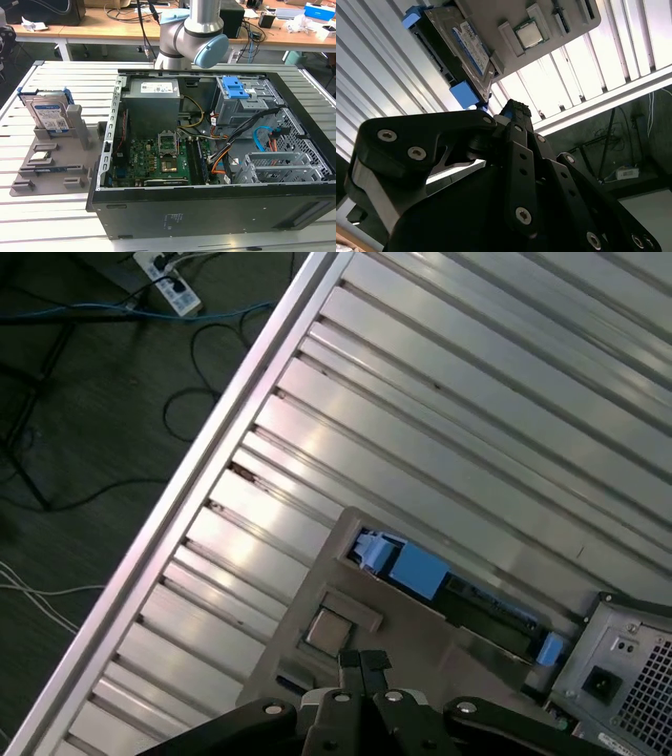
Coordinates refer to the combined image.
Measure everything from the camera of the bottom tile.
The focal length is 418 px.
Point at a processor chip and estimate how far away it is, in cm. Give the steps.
Location: (332, 629)
Edge pixels: (319, 650), (338, 615)
Size in pixels = √((338 − 319)² + (650 − 615)²) = 40 px
Real size ≈ 3.3 cm
Depth = focal length × real size / size in pixels = 418 × 3.3 / 40 = 34.5 cm
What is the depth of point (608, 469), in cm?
38.9
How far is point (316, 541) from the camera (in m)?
0.378
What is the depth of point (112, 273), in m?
1.167
